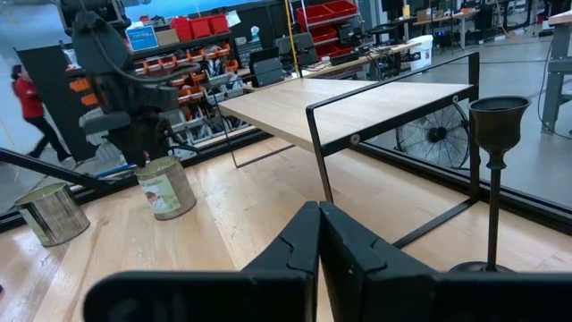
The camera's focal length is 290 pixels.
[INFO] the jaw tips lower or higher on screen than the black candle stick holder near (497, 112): Lower.
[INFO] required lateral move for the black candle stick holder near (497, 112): Right.
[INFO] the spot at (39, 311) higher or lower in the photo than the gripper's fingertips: Lower.
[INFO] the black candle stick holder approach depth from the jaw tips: 0.077 m.
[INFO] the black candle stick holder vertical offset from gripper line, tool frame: Up 0.023 m.
